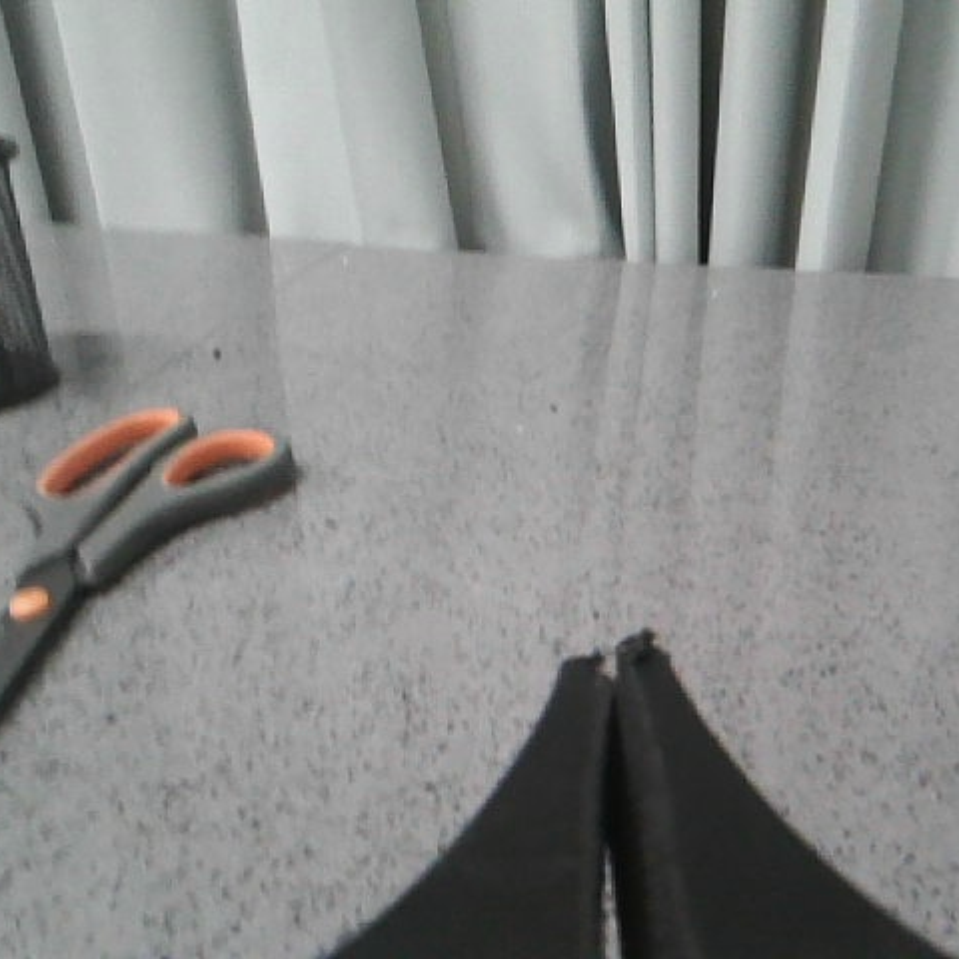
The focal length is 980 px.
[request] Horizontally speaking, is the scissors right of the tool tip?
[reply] No
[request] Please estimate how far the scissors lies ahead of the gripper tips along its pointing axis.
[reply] 211 millimetres
